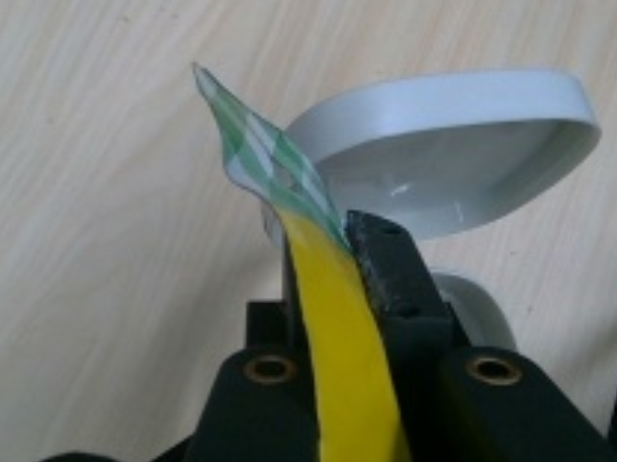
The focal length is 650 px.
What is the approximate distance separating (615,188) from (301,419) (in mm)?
321

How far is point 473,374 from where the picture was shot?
0.236ft

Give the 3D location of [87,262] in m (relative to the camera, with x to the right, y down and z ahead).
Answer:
(-0.097, 0.014, 0.280)

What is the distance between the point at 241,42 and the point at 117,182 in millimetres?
96

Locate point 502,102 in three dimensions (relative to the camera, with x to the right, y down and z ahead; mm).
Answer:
(38, -25, 127)

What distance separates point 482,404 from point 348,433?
0.014m

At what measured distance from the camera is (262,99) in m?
0.317

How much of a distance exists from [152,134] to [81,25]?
2.66 inches

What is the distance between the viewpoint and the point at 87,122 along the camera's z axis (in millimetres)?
297

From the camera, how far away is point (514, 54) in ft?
1.157

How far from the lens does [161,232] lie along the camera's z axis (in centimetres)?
29.0

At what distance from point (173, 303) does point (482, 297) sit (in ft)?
0.460

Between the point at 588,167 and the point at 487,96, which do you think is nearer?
the point at 487,96

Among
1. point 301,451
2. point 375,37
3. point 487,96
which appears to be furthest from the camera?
point 375,37

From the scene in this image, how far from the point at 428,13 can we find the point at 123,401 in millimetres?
251

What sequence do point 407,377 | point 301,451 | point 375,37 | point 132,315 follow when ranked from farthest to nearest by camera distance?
point 375,37, point 132,315, point 407,377, point 301,451

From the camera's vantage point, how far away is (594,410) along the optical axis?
1.010 feet

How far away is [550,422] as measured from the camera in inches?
2.51

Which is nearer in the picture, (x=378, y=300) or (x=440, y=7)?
(x=378, y=300)

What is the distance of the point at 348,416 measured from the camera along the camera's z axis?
69mm

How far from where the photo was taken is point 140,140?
0.300 metres

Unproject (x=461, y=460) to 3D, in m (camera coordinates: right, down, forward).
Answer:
(0.016, 0.023, 0.066)

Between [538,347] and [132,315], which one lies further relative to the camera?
[538,347]
